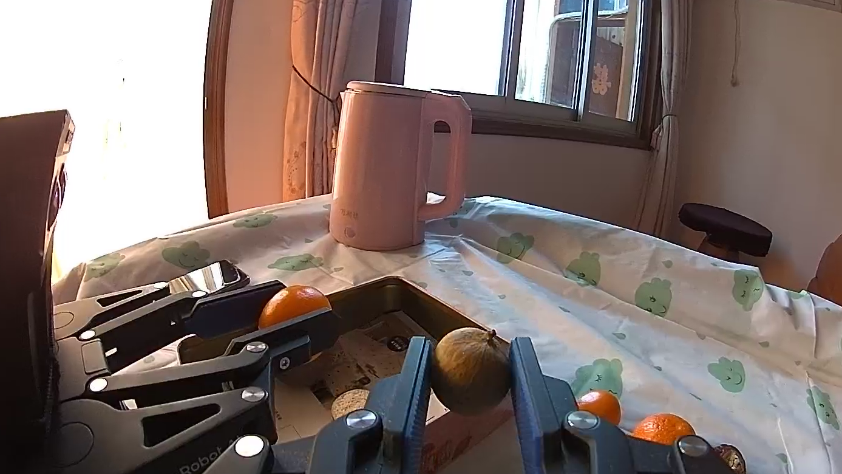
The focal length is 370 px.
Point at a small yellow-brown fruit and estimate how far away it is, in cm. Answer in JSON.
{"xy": [470, 363], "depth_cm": 10.6}
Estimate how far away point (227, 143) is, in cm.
90.4
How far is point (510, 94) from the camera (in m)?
1.492
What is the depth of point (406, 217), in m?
0.488
